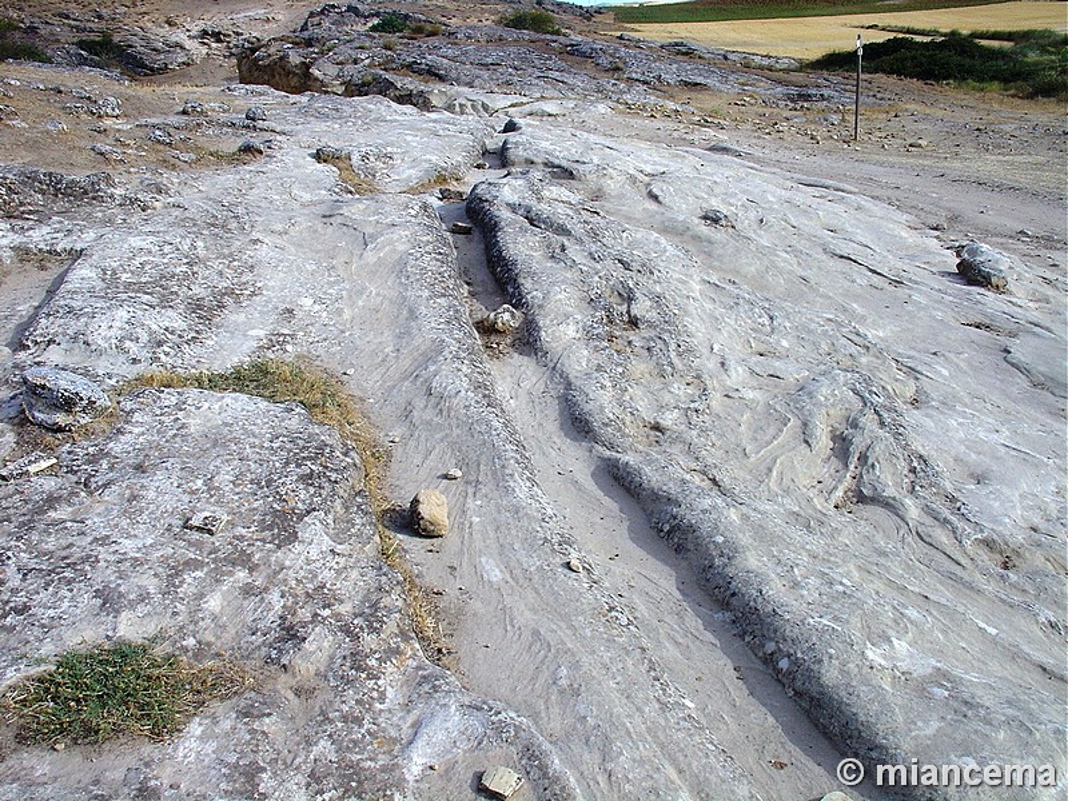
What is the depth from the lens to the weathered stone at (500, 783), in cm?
433.2
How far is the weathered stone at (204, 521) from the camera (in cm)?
550.0
